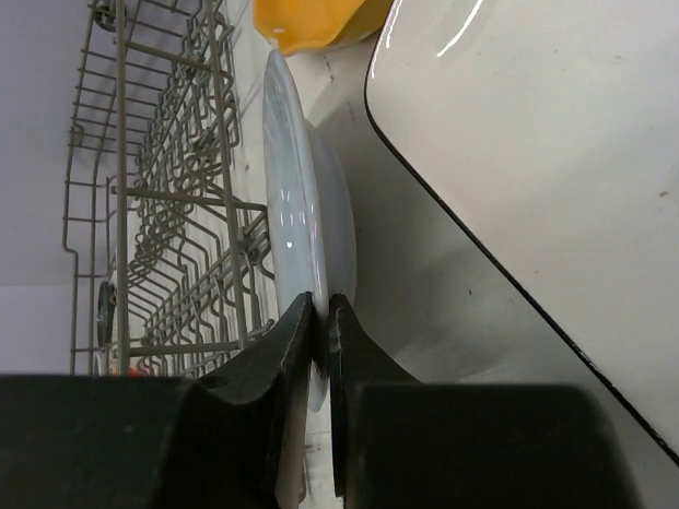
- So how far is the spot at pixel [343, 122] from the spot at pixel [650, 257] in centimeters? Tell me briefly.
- About 15.2 centimeters apart.
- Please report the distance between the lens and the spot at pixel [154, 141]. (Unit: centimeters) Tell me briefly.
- Roughly 55.6 centimeters.
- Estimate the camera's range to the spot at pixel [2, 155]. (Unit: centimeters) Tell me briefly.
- The spot at pixel [2, 155] sits about 56.0 centimeters away.
